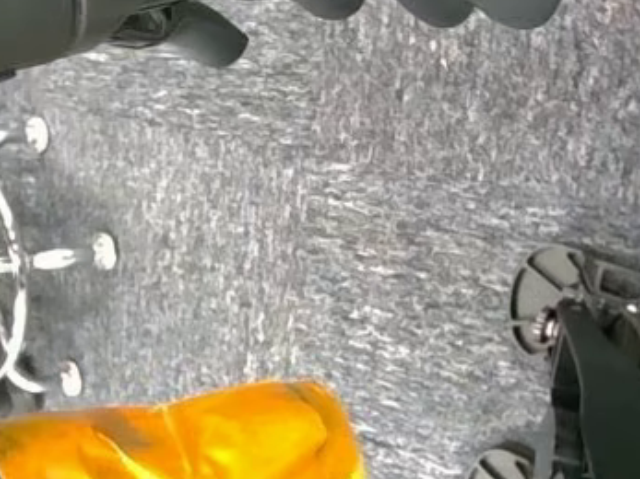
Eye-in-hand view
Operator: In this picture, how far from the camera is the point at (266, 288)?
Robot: About 73.9 cm.
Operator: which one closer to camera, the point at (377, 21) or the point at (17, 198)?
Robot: The point at (377, 21).
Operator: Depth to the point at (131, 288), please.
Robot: About 86.3 cm.
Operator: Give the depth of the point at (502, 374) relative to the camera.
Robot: About 59.6 cm.
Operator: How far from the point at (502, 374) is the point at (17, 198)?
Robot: About 65.5 cm.
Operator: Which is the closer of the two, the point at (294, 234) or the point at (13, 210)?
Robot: The point at (294, 234).
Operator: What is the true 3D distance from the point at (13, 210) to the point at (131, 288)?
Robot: About 23.8 cm.
